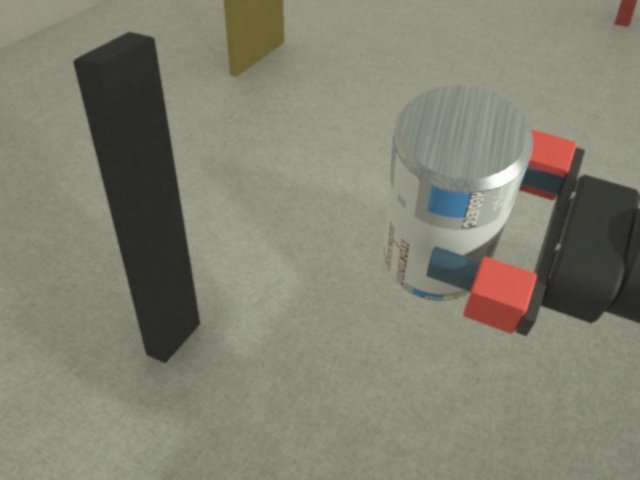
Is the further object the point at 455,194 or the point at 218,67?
the point at 218,67

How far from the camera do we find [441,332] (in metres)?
1.468

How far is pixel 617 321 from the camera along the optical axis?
1.499 meters

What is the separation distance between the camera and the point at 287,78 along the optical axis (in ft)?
8.260

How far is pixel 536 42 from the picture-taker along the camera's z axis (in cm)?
282.2

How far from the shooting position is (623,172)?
6.566 feet

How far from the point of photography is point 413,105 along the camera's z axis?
1.023 ft

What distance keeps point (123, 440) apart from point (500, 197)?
1130 mm

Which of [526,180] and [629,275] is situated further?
[526,180]

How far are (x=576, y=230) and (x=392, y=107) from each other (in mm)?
2077

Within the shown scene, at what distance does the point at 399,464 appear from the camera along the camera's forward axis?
47.44 inches

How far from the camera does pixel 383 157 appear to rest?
2062 millimetres

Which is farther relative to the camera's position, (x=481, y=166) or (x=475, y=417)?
(x=475, y=417)

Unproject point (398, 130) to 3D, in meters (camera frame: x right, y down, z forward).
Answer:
(0.038, -0.053, 0.306)

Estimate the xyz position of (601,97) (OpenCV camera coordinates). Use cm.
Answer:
(106.5, -53.9, 240.6)

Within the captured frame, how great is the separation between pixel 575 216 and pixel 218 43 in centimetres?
267.3

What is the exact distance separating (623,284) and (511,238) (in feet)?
4.857

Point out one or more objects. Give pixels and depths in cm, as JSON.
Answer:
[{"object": "can", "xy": [451, 181], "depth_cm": 28.9}]
